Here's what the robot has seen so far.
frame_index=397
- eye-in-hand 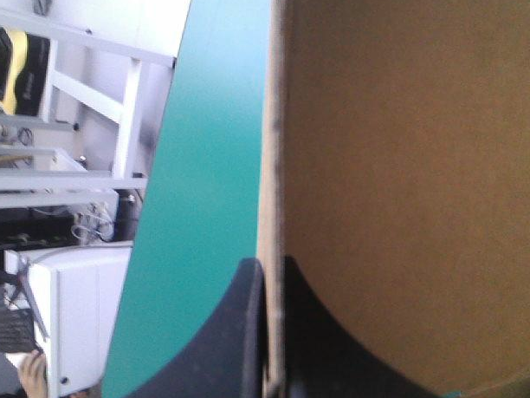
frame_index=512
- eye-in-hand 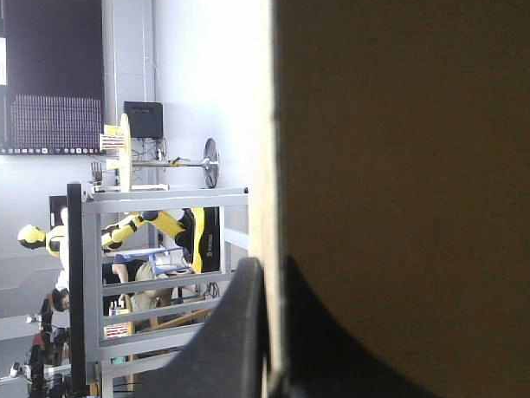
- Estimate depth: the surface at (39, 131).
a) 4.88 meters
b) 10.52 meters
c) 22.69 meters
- a)
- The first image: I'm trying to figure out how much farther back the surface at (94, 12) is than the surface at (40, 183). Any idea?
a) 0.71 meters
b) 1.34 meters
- a)
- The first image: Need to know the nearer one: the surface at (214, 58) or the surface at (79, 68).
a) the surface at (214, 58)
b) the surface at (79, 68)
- a)
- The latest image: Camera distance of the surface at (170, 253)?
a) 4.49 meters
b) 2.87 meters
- a)
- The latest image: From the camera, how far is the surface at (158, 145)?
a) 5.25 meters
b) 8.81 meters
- a)
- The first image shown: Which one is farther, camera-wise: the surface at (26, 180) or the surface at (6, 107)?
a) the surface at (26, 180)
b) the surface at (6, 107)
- b)
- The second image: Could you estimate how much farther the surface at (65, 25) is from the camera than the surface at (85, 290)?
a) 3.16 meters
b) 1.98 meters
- a)
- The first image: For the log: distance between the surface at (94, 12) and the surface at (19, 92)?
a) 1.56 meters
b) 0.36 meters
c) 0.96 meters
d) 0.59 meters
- c)
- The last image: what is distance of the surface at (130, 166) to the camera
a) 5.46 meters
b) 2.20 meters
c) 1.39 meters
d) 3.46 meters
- d)
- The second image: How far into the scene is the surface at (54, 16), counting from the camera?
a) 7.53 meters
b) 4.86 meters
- b)
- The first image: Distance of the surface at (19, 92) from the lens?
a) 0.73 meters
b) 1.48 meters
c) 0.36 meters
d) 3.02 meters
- d)
